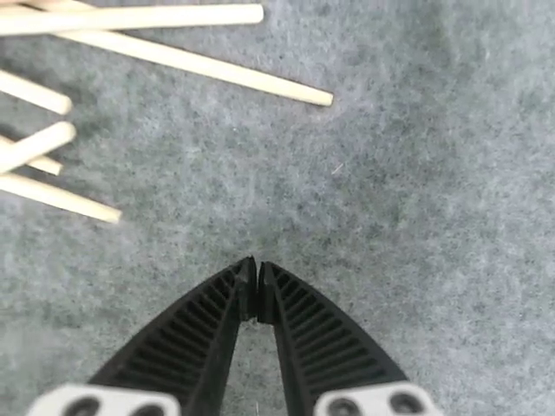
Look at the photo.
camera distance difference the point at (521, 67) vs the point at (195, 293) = 0.039m.
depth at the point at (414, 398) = 0.073m.
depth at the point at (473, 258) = 0.148m.
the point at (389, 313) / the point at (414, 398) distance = 0.073m.
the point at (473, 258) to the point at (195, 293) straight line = 0.105m.
